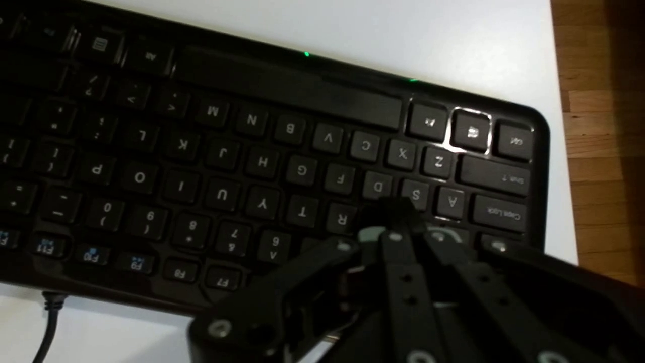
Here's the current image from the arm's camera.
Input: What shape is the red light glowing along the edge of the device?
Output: The light is green, not red
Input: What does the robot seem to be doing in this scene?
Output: Pressing or reaching for a key
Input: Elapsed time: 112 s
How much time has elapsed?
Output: The elapsed time is 112 seconds.
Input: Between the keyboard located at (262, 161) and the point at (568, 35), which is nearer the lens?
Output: The keyboard located at (262, 161).
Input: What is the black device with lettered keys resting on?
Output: A white surface
